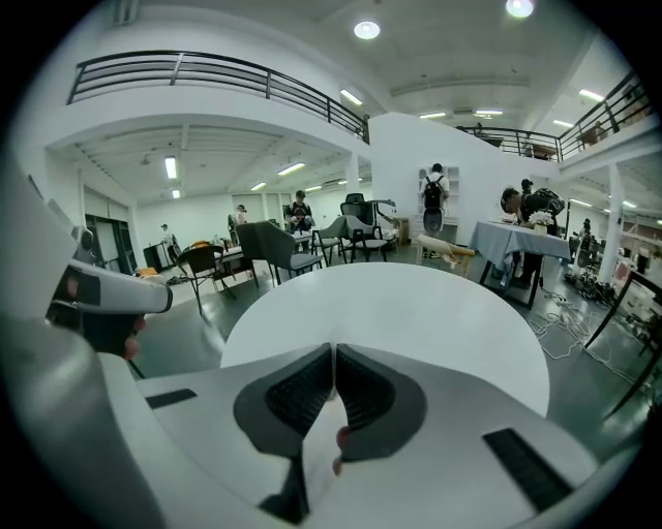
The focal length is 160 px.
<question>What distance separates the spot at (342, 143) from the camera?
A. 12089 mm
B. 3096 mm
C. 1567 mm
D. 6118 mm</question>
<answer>B</answer>
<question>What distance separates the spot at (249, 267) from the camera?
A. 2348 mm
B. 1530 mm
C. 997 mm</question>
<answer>A</answer>
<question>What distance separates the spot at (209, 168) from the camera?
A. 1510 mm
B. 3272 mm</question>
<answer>B</answer>
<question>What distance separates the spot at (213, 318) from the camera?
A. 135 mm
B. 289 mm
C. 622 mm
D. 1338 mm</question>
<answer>D</answer>
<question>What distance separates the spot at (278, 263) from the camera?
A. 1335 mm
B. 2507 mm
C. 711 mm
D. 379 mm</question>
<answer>A</answer>
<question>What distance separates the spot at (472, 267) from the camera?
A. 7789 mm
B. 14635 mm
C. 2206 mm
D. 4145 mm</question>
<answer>C</answer>
